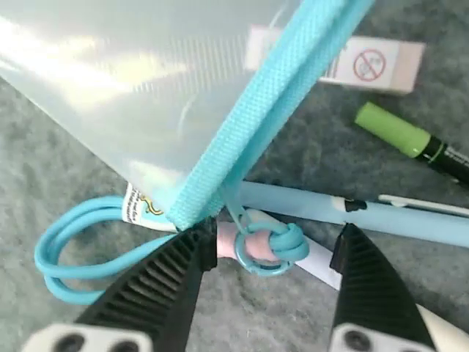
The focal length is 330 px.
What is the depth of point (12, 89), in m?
0.178
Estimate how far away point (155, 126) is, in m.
0.146
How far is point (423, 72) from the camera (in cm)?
12.6
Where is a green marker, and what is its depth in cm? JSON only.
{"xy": [399, 130], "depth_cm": 12.4}
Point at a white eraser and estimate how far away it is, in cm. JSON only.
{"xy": [366, 62], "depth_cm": 12.7}
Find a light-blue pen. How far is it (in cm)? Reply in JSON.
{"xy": [330, 209], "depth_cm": 13.3}
